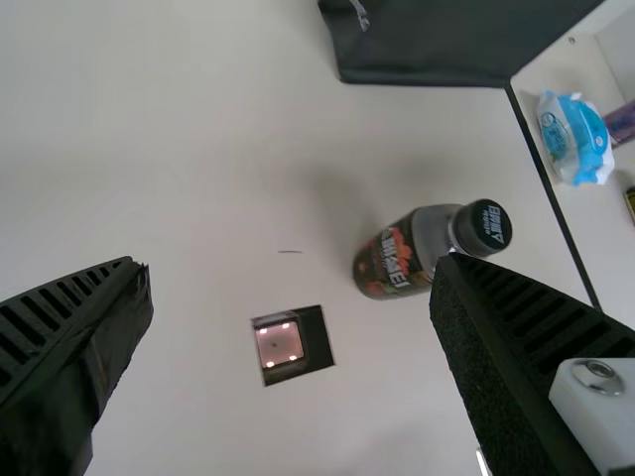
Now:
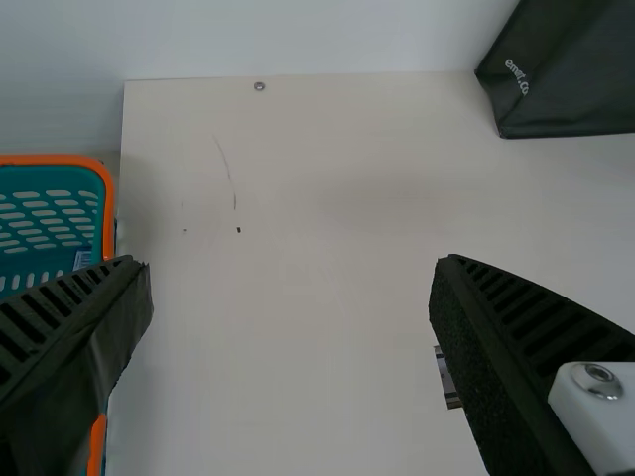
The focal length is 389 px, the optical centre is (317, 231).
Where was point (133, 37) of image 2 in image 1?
out of view
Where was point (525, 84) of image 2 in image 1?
[365, 22]
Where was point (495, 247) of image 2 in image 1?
[325, 204]
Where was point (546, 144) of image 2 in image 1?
[387, 93]
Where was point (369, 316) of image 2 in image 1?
[169, 289]
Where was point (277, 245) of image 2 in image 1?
[42, 202]
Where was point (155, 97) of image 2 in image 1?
out of view
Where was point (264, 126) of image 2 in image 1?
[27, 36]
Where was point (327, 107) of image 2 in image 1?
[128, 22]
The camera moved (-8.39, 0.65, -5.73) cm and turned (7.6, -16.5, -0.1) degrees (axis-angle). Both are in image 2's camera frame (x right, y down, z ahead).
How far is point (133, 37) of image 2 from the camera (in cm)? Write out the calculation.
In image 1: out of view, so can't triangulate
Estimated depth ~ 44.0 cm
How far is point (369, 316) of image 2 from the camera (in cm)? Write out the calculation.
In image 1: (169, 289)
Lens distortion: small
Corrected for the turn = (169, 289) rotated by (-7.6, 16.5, 0.1) degrees = (285, 338)
Shift in x = 285 - 369 = -84 px
Pixels from centre = 285 - 317 = -32 px
Depth = (focal length * move right - pixels from centre * move ahead) / shift = (389 * (-8.39) - (-32) * (-5.73)) / (-84) = (-3263.71 - 183.36) / (-84) = -3447.07 / (-84) = 41.0 cm
